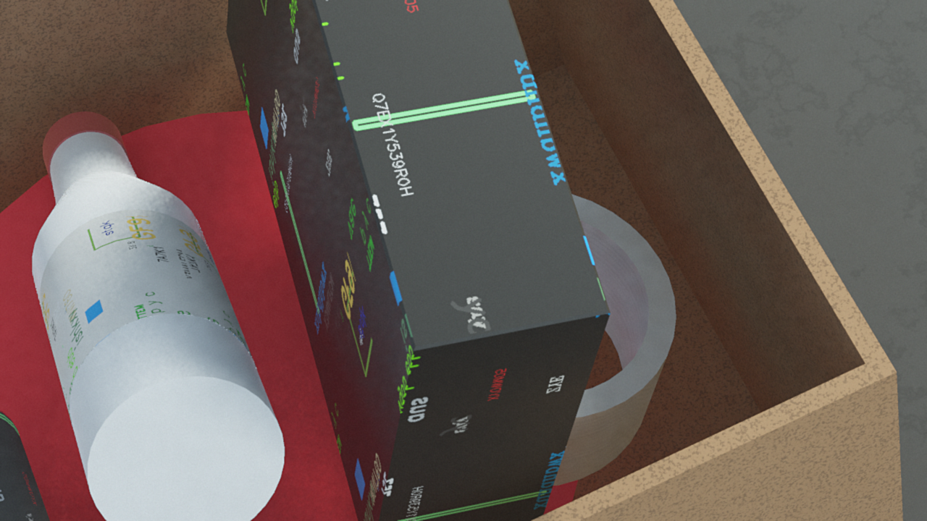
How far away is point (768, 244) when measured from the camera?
90.8cm

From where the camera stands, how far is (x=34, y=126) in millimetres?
1059

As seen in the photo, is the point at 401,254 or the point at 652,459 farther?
the point at 652,459

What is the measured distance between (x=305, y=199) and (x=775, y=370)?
208mm

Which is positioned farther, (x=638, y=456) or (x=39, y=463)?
(x=638, y=456)

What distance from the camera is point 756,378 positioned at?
1.05 metres

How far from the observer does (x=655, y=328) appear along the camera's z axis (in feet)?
3.14

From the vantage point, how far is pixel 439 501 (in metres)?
0.86

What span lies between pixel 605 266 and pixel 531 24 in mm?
182

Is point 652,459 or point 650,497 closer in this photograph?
point 650,497

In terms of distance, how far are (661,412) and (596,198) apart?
0.10 metres

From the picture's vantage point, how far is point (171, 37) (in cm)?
104.9

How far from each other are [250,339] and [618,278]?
143 mm

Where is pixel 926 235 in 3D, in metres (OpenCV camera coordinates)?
(0.186, -0.010, 1.109)

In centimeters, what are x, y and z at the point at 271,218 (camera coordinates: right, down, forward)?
(-7.2, -1.6, 104.4)

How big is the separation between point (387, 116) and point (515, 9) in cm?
33.6

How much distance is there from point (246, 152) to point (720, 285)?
0.19 metres

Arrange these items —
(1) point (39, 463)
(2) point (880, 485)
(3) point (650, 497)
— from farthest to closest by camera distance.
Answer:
1. (1) point (39, 463)
2. (2) point (880, 485)
3. (3) point (650, 497)

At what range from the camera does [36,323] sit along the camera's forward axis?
1.02 meters

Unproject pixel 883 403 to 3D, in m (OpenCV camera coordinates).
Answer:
(0.130, 0.044, 0.853)

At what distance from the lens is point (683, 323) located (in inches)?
43.43

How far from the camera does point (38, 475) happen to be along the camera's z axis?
1005mm

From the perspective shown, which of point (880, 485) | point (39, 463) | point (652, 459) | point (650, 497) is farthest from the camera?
point (652, 459)
